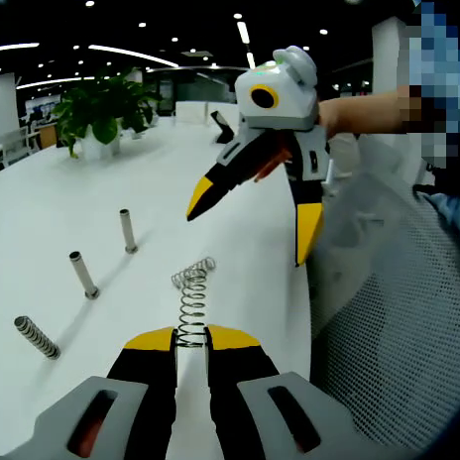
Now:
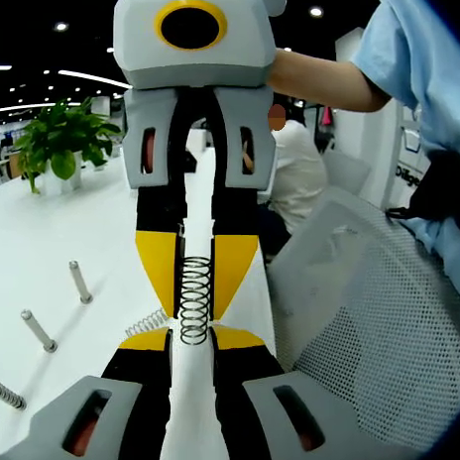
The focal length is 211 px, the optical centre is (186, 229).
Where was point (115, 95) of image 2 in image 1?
[148, 69]
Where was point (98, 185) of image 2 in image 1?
[137, 151]
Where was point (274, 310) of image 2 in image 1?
[308, 273]
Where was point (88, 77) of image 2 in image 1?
[120, 51]
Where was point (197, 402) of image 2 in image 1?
hidden
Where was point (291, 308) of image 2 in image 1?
[325, 272]
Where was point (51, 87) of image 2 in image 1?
[81, 62]
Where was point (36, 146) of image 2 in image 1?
[76, 112]
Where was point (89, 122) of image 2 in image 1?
[131, 90]
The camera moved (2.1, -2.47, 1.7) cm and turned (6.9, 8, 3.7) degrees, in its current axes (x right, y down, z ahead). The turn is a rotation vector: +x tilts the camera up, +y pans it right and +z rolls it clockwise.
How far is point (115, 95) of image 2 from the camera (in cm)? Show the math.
Same point in image 1: (148, 69)
Lens distortion: too large to triangulate
Depth by eye ≈ 506.2 cm
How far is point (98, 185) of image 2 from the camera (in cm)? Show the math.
Same point in image 1: (137, 151)
Lens distortion: too large to triangulate
Depth by eye ≈ 65.0 cm
